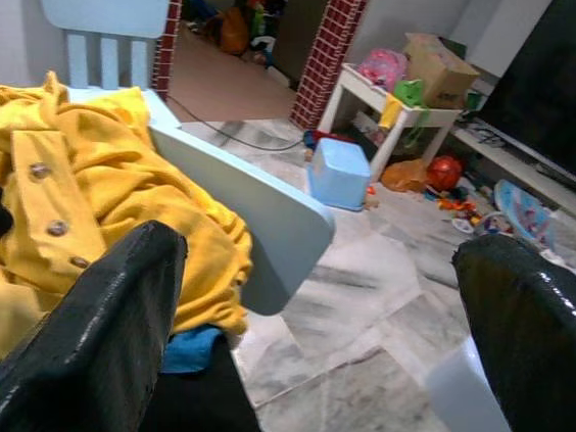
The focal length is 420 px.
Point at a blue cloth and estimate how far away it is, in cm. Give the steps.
Pixel: (189, 347)
Edge pixels: (180, 372), (200, 326)
Span in pixels = √((200 − 180)² + (372 − 326)²) = 50 px
Actual span ≈ 4.0 cm
Distance from the camera = focal length × actual span ÷ span in pixels = 420 × 4.0 ÷ 50 = 33.6 cm
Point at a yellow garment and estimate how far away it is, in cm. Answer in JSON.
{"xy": [102, 182], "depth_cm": 33.2}
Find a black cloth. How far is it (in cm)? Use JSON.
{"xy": [543, 332], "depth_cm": 6.9}
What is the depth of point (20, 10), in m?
1.105
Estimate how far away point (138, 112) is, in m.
0.516
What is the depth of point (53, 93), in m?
0.369
